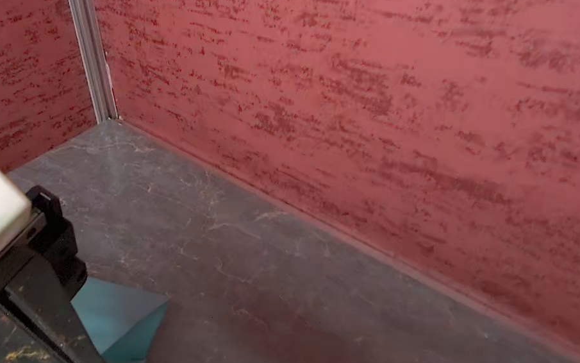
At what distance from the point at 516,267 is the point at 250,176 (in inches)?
13.90

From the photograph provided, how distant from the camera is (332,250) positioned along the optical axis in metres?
0.592

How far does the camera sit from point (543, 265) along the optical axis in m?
0.496

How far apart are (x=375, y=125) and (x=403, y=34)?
10.2cm

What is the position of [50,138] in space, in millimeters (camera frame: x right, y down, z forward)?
(-480, -79, 784)

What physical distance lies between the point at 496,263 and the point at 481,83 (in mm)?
191

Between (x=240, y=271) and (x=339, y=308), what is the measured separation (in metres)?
0.124

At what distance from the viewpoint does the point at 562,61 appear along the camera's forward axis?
396 millimetres

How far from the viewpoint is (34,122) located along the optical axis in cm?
74.1

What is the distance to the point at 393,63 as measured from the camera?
0.473 meters

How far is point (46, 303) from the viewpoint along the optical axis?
0.171 m

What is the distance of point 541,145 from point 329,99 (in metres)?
0.207

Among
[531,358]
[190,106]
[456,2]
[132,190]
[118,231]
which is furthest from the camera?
[190,106]

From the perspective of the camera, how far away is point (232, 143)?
688mm

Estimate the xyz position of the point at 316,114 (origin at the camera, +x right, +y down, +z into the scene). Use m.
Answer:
(0.028, -0.080, 0.563)

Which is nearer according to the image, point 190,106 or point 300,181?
point 300,181

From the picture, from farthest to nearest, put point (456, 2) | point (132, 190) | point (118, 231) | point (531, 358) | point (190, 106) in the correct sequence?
point (190, 106)
point (132, 190)
point (118, 231)
point (531, 358)
point (456, 2)

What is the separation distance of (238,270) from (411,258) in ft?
0.706

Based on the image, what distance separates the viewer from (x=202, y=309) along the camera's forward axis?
50.6 centimetres

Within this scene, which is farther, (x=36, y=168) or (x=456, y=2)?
(x=36, y=168)

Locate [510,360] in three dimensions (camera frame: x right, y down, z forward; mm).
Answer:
(206, 161, 494)

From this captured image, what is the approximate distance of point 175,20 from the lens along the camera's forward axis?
0.628m

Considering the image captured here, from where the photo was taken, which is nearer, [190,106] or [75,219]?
[75,219]
